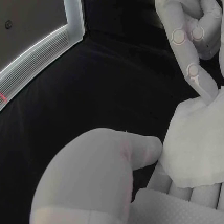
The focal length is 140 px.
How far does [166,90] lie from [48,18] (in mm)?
1148

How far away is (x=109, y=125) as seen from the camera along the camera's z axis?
817mm

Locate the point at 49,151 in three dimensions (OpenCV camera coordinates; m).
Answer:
(-0.375, 0.180, 0.805)

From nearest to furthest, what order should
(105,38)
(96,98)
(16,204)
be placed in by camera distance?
1. (16,204)
2. (96,98)
3. (105,38)

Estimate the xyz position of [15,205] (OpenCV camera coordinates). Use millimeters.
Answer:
(-563, 401, 645)

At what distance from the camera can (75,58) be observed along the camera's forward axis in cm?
127.2

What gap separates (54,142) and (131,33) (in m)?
0.894

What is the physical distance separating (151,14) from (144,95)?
1.718ft

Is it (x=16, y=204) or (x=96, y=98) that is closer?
(x=16, y=204)

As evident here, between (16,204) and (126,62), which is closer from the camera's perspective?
(16,204)

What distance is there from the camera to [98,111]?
2.945 ft

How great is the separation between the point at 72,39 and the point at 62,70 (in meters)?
0.337

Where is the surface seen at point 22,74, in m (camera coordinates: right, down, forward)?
(-0.806, -0.272, 1.154)

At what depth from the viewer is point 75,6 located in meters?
1.271

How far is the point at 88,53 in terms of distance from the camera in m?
1.274

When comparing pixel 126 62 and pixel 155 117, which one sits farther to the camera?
pixel 126 62

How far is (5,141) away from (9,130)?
80 millimetres

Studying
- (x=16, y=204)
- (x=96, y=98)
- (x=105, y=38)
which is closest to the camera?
(x=16, y=204)

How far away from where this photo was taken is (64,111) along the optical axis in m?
0.948

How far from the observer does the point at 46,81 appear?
117.1 cm

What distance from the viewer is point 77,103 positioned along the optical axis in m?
0.971

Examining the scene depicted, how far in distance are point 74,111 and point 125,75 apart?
409 mm

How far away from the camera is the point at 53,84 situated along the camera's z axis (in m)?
1.129
